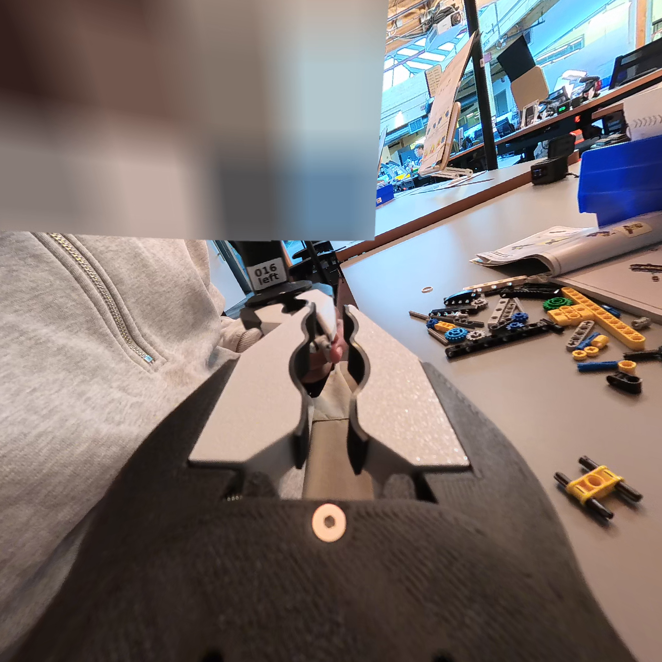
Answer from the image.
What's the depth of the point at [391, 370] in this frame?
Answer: 90mm
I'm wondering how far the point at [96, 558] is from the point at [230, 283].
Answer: 5049mm
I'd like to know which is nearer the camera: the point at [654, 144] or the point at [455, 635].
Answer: the point at [455, 635]
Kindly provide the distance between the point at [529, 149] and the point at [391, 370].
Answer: 3796mm
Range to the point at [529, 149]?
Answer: 2773mm
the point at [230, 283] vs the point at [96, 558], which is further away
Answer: the point at [230, 283]
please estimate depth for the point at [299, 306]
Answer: 262mm
